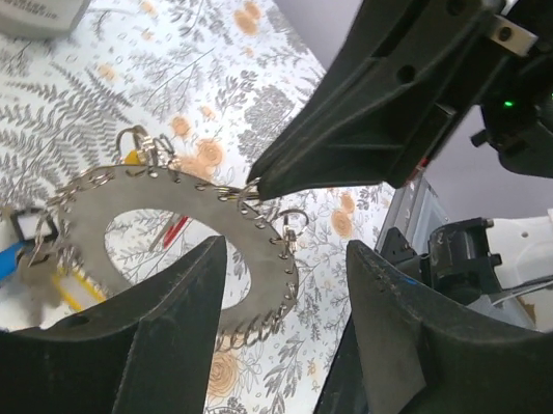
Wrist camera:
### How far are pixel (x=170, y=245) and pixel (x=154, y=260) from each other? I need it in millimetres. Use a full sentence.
The estimated distance from pixel (x=154, y=260) to pixel (x=170, y=245) is 21 mm.

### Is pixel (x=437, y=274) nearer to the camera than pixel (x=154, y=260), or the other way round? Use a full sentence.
Of pixel (x=154, y=260) and pixel (x=437, y=274), nearest the camera position is pixel (x=154, y=260).

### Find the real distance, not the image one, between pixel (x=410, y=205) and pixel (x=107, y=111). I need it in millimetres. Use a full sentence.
The Euclidean distance from pixel (x=410, y=205) to pixel (x=107, y=111) measures 507 mm.

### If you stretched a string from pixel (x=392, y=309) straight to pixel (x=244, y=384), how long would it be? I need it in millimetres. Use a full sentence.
The distance of pixel (x=392, y=309) from pixel (x=244, y=384) is about 294 mm.

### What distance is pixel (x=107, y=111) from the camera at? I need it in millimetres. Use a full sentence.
Looking through the camera, pixel (x=107, y=111) is about 354 mm away.

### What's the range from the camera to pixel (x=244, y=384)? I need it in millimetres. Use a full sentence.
By my estimate, pixel (x=244, y=384) is 344 mm from the camera.

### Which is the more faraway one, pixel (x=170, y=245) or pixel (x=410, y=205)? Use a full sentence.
From the camera's viewpoint, the farther of pixel (x=170, y=245) and pixel (x=410, y=205) is pixel (x=410, y=205).

